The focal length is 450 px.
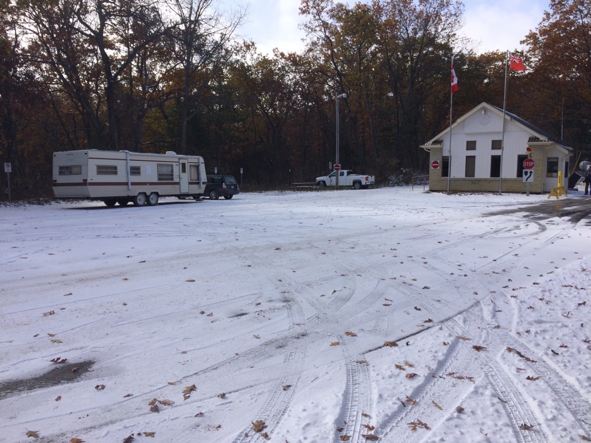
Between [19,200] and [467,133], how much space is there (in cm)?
3214

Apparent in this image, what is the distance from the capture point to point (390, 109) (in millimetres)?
53562

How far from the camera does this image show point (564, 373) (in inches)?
163

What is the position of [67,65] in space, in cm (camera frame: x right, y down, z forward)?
(-1550, -1059, 3042)

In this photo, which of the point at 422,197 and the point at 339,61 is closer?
the point at 422,197

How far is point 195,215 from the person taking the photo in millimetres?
18375

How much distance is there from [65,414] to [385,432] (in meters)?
2.48

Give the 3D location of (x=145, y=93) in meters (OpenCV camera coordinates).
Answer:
(-12.77, -10.92, 38.16)

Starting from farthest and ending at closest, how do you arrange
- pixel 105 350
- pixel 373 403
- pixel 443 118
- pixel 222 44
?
pixel 443 118, pixel 222 44, pixel 105 350, pixel 373 403

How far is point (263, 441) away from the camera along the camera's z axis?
124 inches

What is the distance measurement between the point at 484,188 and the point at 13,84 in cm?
3224

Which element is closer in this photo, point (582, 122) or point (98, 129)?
point (98, 129)

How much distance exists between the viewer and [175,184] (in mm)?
27188

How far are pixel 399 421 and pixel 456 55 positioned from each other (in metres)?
53.5

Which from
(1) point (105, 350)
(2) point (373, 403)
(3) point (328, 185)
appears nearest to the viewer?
(2) point (373, 403)

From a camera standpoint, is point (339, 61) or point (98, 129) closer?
point (98, 129)

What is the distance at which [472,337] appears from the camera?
16.7 ft

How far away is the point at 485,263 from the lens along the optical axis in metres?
9.02

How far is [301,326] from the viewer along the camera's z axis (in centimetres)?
551

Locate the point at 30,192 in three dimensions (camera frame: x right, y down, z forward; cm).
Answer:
(-1886, -206, 3184)

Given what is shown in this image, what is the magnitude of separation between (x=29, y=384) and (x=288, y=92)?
53009mm

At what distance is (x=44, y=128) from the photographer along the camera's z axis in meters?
36.5

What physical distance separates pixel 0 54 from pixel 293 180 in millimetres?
35117
